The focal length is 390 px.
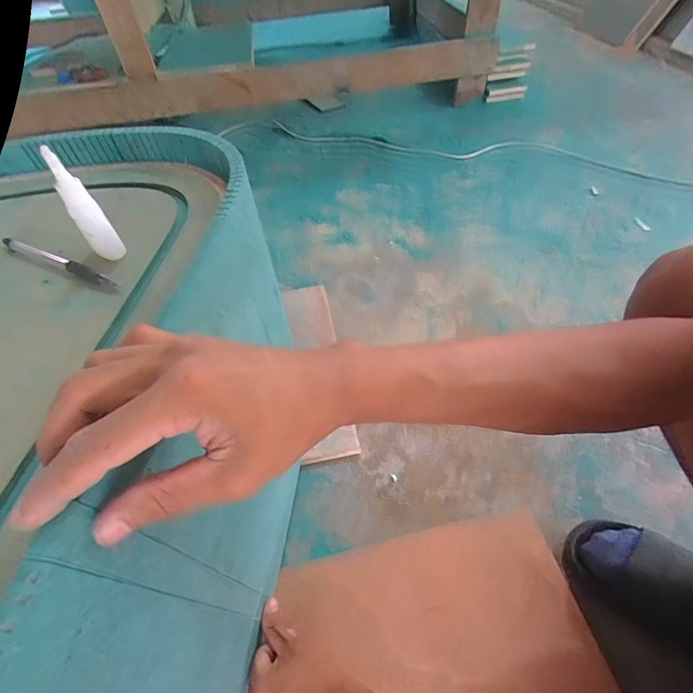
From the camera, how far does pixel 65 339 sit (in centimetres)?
27.3

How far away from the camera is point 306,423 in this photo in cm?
19.7

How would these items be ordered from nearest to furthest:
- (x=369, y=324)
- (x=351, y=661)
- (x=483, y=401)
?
(x=483, y=401), (x=351, y=661), (x=369, y=324)

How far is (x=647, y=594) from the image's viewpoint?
0.458 metres

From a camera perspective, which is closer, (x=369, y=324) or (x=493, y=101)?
(x=369, y=324)

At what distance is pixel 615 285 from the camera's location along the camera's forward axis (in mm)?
768

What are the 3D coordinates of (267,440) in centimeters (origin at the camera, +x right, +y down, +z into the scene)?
(-3.7, 4.4, 18.5)

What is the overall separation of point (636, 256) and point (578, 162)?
40.0 centimetres

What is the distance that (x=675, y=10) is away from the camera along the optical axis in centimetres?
121.9

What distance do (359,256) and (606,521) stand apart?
0.672m

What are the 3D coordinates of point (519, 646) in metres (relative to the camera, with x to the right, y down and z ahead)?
(0.197, 0.342, 0.448)

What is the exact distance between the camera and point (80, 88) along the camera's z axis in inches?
43.93

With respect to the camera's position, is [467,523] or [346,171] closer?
[467,523]

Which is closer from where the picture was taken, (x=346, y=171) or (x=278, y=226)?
(x=278, y=226)

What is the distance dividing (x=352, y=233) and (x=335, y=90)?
0.631 m

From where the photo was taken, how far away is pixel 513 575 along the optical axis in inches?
19.15

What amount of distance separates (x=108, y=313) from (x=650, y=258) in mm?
974

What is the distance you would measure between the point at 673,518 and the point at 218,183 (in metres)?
0.701

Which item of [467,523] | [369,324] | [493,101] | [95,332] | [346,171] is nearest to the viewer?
[95,332]

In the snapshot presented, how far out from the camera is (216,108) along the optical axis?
1268mm

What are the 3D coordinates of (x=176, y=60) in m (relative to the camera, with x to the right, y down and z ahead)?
(-0.614, -1.033, 1.408)

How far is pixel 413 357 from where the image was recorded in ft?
0.790

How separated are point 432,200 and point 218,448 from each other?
987 mm
